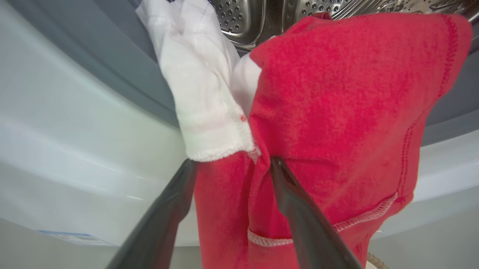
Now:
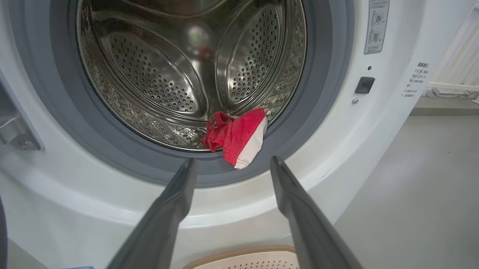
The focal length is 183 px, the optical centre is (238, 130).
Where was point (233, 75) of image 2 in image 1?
out of view
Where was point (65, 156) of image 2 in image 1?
out of view
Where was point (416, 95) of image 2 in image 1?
out of view
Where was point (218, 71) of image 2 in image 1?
out of view
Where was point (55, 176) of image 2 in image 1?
out of view
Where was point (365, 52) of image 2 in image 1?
out of view
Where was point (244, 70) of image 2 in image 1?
out of view
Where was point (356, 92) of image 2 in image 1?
out of view
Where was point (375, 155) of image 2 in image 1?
out of view
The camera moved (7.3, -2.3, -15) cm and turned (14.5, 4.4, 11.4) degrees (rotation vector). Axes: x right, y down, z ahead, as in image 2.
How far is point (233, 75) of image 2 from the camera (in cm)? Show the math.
Match in image 1: out of view, so can't triangulate
Estimated depth ≈ 54.5 cm
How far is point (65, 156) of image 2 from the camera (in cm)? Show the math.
Match in image 1: out of view, so can't triangulate
Estimated depth ≈ 21.3 cm
